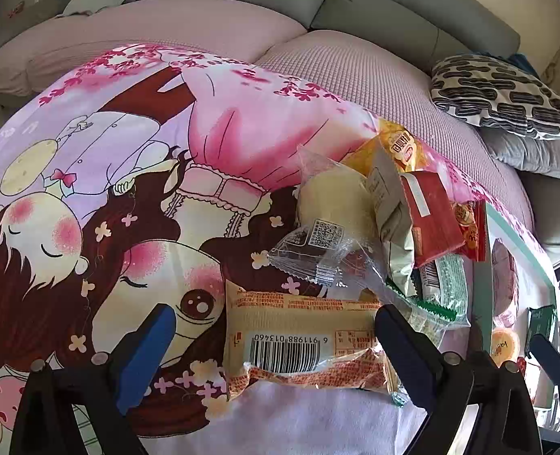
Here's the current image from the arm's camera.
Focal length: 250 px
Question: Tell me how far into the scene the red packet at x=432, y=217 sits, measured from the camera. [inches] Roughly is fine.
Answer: About 6 in.

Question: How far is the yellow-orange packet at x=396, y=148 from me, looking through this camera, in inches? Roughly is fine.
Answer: About 8 in.

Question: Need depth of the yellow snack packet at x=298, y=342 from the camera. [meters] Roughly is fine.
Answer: About 0.10 m.

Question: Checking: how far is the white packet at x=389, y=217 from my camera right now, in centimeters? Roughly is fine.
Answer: About 12 cm.

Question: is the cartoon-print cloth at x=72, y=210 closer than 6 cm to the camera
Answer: No.

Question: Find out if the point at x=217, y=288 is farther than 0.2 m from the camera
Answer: No.

